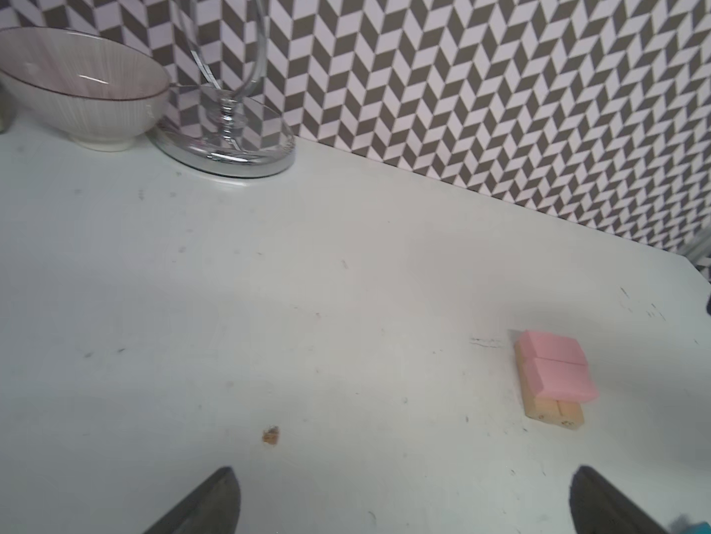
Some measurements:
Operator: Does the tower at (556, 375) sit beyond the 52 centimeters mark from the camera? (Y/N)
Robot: N
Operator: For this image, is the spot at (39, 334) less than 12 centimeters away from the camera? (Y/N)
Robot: N
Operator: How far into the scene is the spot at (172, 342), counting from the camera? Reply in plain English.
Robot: The depth of the spot at (172, 342) is 23.3 centimeters.
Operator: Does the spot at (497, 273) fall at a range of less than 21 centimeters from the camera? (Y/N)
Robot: N
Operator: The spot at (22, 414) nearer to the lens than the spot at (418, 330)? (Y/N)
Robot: Y
